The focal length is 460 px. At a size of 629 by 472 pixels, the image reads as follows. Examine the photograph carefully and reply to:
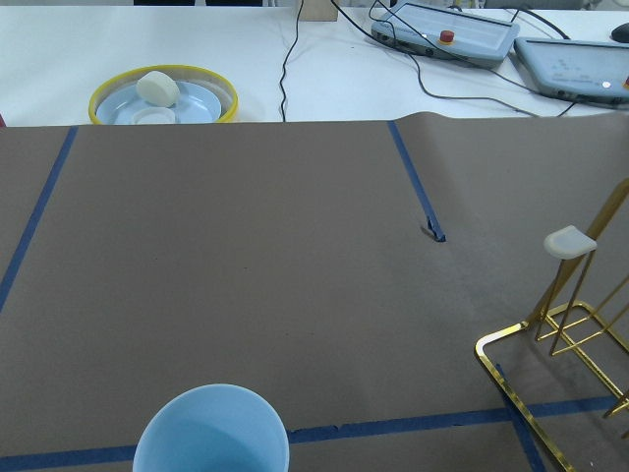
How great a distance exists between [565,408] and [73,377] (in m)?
0.384

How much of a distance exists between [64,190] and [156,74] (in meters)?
0.273

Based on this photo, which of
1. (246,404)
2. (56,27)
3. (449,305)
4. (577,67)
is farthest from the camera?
(56,27)

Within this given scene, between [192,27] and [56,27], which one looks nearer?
[56,27]

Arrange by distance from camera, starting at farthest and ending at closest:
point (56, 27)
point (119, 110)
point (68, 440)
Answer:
point (56, 27) > point (119, 110) > point (68, 440)

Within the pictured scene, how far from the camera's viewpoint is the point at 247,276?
443 millimetres

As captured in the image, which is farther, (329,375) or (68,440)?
(329,375)

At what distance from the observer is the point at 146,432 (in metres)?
0.239

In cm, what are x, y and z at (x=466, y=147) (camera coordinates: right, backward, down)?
(21.5, -64.5, -12.8)

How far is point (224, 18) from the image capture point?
3.550 feet

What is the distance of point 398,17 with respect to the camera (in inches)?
38.30

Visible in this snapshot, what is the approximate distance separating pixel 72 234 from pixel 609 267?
0.568m

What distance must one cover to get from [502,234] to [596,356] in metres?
0.167

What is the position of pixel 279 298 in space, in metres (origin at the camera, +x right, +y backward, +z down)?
(-0.033, -0.426, 0.057)

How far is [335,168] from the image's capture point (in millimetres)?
593

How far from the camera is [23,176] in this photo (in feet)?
1.737

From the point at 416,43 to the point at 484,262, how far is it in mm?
604

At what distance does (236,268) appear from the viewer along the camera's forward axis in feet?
1.475

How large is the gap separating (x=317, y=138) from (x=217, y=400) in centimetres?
45.3

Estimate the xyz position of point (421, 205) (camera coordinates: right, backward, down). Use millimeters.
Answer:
(129, -553, -40)

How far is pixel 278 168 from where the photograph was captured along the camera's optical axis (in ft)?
1.919

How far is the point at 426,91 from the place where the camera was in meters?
0.850

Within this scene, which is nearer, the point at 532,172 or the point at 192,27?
the point at 532,172
